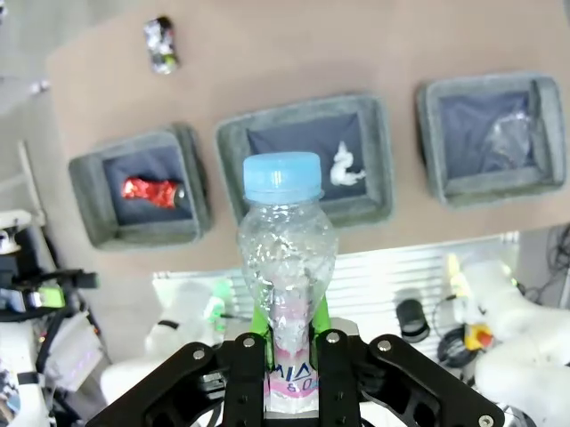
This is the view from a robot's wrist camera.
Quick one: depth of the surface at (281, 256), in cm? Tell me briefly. The surface at (281, 256) appears at a camera distance of 11.4 cm.
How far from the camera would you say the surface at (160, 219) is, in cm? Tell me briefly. From where the picture was taken, the surface at (160, 219) is about 68.3 cm away.
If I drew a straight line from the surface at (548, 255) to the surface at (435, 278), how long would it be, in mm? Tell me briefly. The distance separating the surface at (548, 255) and the surface at (435, 278) is roughly 1288 mm.
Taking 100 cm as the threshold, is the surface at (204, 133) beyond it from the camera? No
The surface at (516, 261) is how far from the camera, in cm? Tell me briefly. Measured from the camera, the surface at (516, 261) is 73.4 cm away.
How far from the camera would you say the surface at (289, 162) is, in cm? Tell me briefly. The distance between the lens and the surface at (289, 162) is 11.2 cm.
